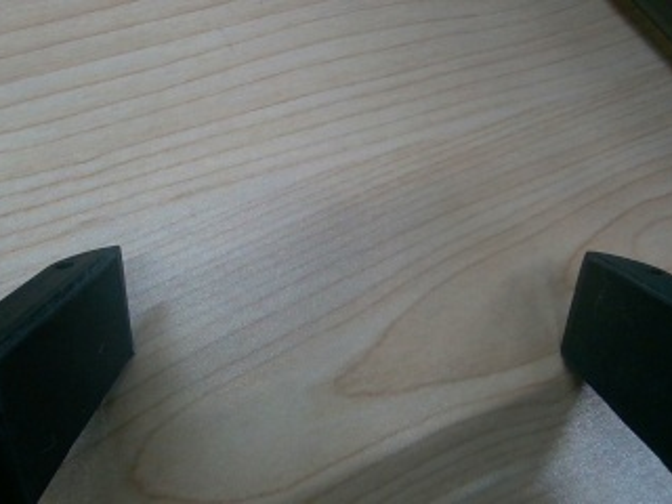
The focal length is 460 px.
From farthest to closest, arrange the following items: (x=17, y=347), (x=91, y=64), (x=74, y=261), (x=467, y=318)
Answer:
1. (x=91, y=64)
2. (x=467, y=318)
3. (x=74, y=261)
4. (x=17, y=347)

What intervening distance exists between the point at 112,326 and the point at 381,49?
0.352 feet

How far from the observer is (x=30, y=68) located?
0.124 metres

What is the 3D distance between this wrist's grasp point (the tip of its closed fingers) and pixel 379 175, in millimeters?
28

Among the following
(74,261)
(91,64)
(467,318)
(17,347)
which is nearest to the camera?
(17,347)

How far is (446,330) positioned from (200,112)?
85mm

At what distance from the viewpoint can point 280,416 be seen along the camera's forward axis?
92 mm

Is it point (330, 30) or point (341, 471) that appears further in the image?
point (330, 30)

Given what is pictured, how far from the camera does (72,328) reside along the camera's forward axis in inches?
2.63

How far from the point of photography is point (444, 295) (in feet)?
0.347

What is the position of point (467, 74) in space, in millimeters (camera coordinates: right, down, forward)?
(37, -51, 133)

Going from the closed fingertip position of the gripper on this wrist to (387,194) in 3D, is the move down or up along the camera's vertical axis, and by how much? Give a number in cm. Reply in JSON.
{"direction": "up", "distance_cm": 2.1}

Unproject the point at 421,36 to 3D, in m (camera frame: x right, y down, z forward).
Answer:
(0.025, -0.065, 0.139)

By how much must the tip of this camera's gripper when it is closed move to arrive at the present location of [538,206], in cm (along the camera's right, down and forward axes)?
(4.8, -1.8, 0.4)

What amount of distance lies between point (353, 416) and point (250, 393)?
2.2 cm

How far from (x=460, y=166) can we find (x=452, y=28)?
0.051 metres

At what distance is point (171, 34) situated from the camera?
0.435ft

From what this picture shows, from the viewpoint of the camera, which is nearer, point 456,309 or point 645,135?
point 456,309

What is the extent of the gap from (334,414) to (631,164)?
10.0cm

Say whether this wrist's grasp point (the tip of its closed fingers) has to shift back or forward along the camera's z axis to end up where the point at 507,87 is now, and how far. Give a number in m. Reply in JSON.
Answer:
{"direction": "forward", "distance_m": 0.019}

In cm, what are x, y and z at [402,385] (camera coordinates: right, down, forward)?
(1.4, 2.8, 9.7)

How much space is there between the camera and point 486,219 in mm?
114

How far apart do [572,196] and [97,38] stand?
140mm

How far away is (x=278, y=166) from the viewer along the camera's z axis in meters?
0.116

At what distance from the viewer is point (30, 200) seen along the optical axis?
106mm

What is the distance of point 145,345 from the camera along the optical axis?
9.5cm
